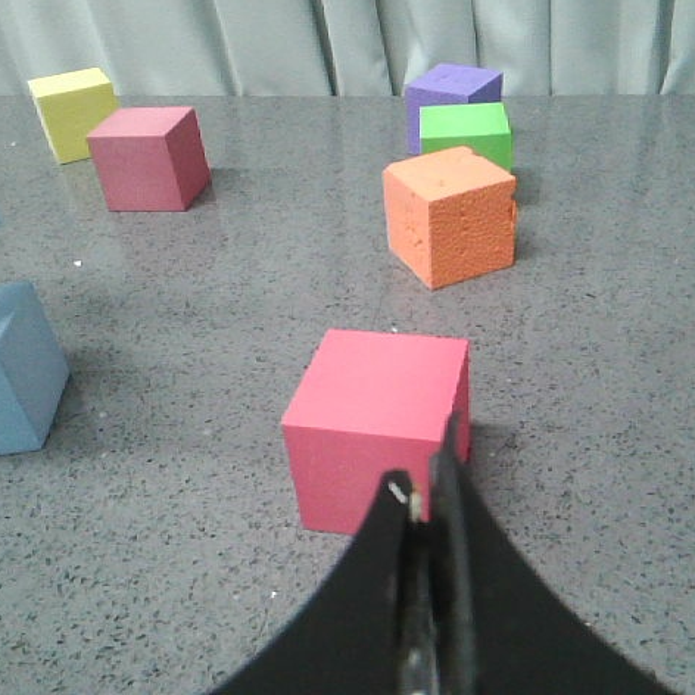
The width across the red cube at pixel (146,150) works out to 8 centimetres.
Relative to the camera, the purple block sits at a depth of 58 centimetres.
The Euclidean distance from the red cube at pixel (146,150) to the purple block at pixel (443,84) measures 23 centimetres.
